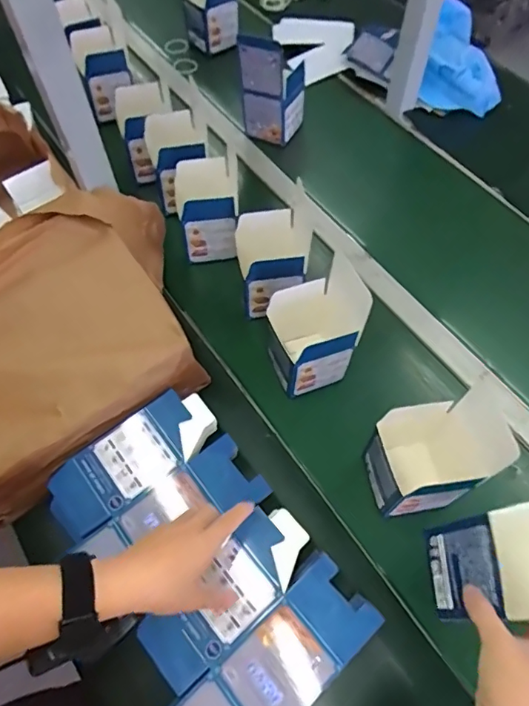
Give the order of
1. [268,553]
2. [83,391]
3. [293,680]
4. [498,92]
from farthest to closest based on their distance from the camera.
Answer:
[498,92]
[83,391]
[268,553]
[293,680]

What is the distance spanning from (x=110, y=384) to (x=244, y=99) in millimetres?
562

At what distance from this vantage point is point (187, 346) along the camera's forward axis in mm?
551

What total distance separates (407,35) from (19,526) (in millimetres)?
898

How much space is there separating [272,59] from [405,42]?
9.08 inches

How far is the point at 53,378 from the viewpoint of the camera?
558mm

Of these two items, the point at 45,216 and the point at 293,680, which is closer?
the point at 293,680

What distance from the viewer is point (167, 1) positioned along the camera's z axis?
1134mm

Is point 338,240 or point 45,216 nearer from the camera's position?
point 45,216

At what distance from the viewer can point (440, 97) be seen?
87.8cm

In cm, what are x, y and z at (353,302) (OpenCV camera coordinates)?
(11.2, -6.4, 62.4)

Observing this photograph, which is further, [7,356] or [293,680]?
[7,356]

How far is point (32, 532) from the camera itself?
586mm

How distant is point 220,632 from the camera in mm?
460

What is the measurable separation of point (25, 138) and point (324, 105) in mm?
525

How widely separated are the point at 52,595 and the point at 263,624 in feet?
0.677

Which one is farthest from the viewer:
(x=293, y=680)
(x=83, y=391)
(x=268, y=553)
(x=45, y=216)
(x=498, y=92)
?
(x=498, y=92)

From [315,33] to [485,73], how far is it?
1.120 ft

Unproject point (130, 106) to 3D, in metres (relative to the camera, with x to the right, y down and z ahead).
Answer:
(-0.212, -0.388, 0.776)

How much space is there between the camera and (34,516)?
0.586 m

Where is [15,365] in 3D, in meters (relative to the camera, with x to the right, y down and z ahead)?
(-0.288, 0.014, 0.571)

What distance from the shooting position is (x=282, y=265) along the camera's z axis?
2.025ft

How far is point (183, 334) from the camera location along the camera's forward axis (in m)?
0.563
